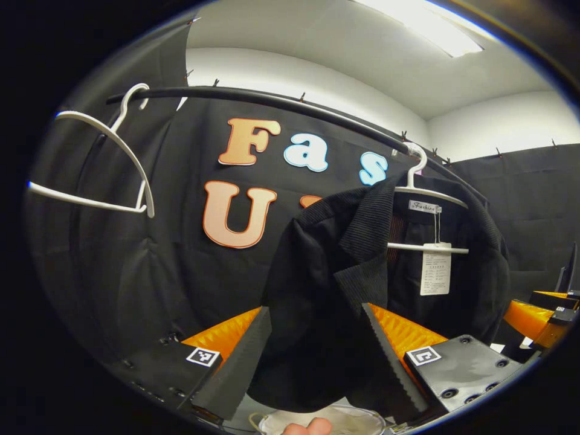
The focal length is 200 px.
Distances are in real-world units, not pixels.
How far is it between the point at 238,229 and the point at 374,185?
610 millimetres

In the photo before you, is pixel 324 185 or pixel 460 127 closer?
pixel 324 185

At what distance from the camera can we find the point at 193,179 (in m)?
0.78

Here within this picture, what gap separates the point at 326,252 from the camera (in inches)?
11.26

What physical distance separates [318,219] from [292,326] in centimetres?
20.3

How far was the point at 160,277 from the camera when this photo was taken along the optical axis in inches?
26.04

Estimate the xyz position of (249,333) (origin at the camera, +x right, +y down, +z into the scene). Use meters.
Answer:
(-0.028, 0.083, 0.101)

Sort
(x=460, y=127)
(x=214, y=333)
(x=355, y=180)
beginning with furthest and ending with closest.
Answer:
(x=460, y=127), (x=355, y=180), (x=214, y=333)

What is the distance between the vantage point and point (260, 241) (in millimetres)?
773

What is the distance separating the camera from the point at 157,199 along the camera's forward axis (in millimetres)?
712

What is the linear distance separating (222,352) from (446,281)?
319 mm

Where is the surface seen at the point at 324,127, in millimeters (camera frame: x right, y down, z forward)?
(184, -603, 1007)

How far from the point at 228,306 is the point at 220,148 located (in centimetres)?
81.4

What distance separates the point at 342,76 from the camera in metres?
1.63

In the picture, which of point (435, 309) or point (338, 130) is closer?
point (435, 309)

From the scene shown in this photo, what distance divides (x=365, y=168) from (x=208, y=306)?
1.12m

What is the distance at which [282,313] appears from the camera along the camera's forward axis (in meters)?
0.27

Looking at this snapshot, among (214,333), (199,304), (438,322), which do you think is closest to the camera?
(214,333)

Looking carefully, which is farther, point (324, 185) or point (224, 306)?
point (324, 185)

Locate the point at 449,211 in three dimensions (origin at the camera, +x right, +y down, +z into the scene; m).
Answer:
(0.261, -0.013, 0.238)

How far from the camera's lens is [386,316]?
0.11 metres

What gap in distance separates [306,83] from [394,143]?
1751 millimetres

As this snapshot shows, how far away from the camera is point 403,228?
27.0 cm
